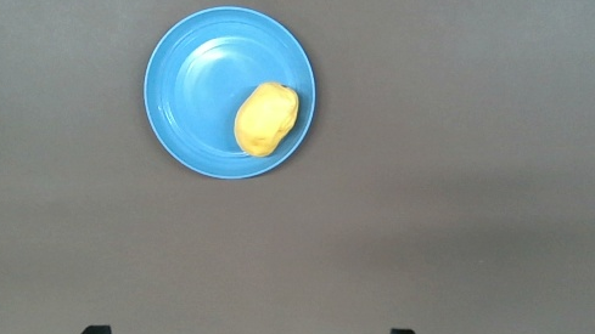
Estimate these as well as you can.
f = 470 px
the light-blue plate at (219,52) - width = 200 mm
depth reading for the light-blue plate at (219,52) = 556 mm
